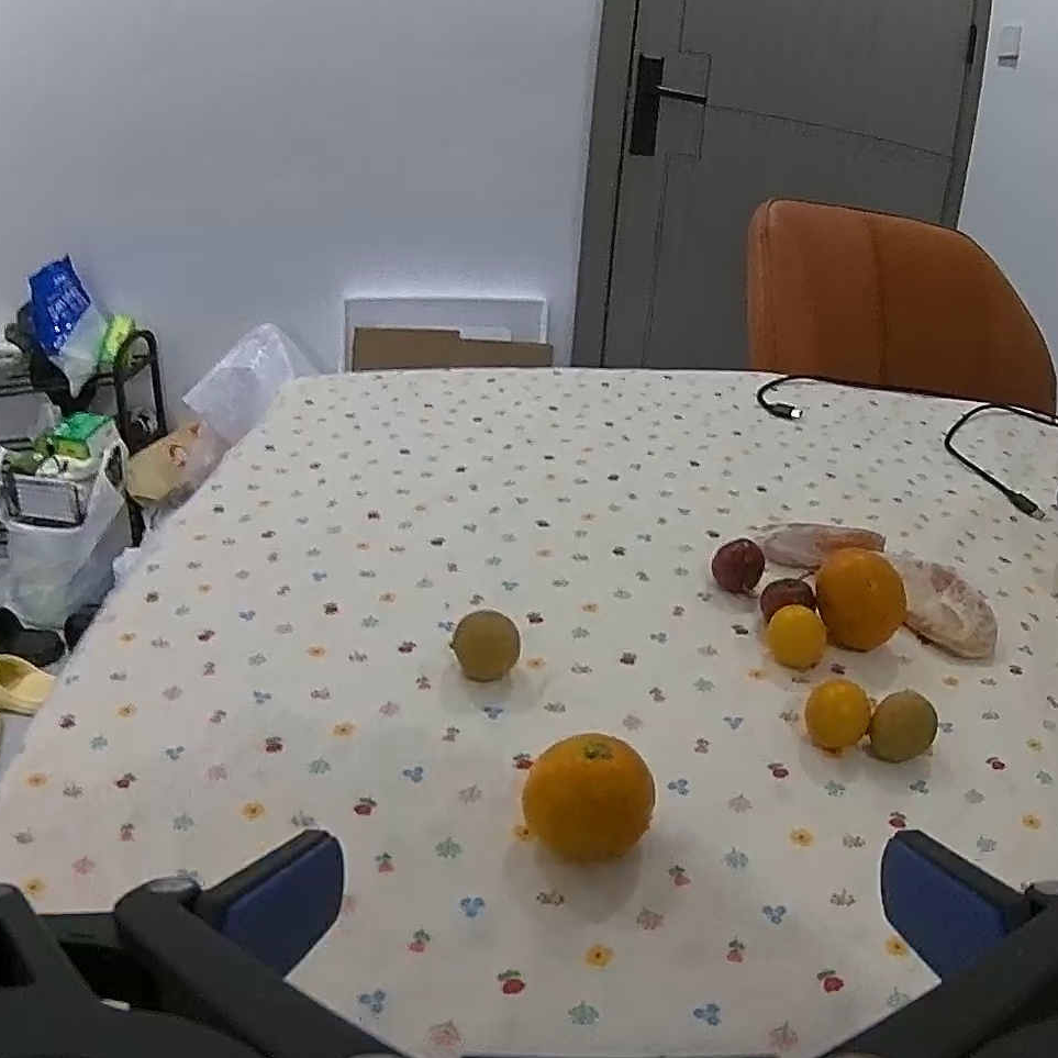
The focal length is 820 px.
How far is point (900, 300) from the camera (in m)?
0.86
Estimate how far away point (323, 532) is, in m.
0.40
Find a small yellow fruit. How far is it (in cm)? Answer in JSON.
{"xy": [835, 715], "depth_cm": 29.5}
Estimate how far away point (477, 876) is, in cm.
24.1
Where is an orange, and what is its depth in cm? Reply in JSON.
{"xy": [591, 790], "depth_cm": 23.6}
